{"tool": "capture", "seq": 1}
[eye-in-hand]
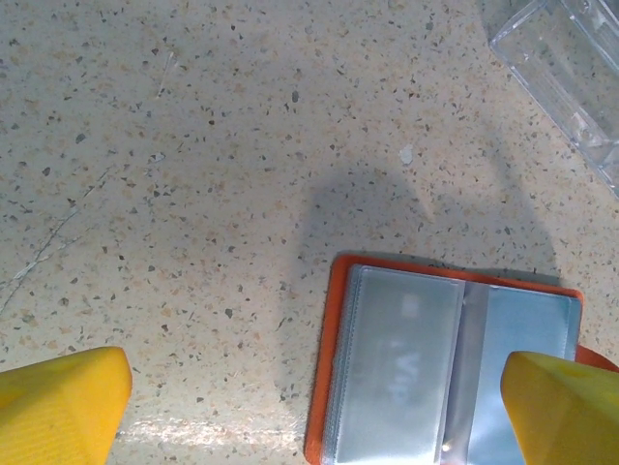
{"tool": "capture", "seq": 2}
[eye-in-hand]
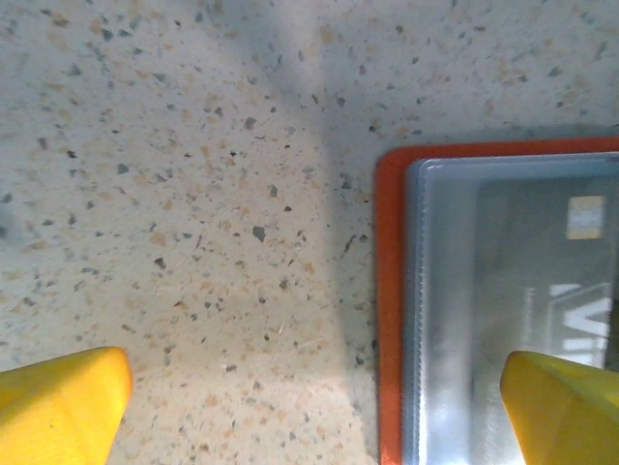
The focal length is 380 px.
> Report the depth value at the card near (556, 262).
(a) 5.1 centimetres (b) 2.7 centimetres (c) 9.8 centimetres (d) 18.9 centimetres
(c)
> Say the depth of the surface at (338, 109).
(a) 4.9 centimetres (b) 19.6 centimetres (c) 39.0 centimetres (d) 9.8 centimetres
(d)
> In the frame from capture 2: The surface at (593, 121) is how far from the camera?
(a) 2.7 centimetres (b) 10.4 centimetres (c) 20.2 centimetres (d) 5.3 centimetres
(b)
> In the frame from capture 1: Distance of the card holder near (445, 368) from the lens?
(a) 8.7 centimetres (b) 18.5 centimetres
(b)
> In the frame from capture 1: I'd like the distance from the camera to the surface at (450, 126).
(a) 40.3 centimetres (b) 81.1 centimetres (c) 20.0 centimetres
(c)
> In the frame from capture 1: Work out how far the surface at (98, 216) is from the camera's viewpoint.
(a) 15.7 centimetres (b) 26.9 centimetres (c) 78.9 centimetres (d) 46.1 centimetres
(a)
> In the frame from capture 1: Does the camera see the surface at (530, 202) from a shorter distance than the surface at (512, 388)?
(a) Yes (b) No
(b)
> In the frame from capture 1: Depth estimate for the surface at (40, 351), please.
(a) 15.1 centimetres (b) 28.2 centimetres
(a)
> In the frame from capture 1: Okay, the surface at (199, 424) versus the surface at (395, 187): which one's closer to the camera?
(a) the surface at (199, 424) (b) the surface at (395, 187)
(a)
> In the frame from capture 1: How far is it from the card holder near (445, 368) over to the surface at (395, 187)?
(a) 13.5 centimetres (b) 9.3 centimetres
(b)
